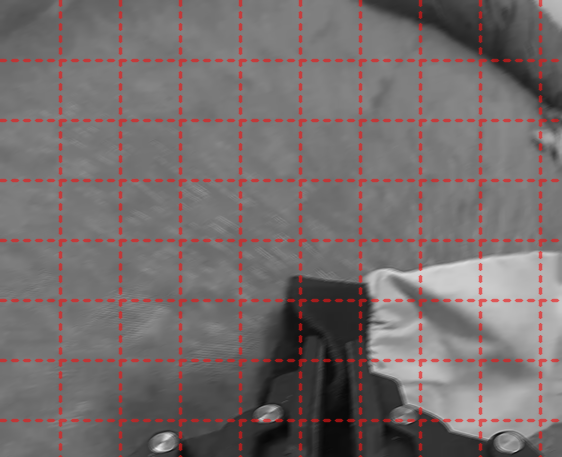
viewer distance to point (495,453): 5.0 centimeters
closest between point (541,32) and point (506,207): point (506,207)
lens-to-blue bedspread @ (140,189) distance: 20.4 centimeters
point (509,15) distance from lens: 46.7 centimeters
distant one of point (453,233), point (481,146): point (481,146)
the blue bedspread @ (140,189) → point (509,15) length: 72.0 centimeters
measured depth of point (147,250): 18.3 centimeters
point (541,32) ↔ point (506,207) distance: 54.7 centimeters
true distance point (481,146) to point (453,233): 18.0 centimeters
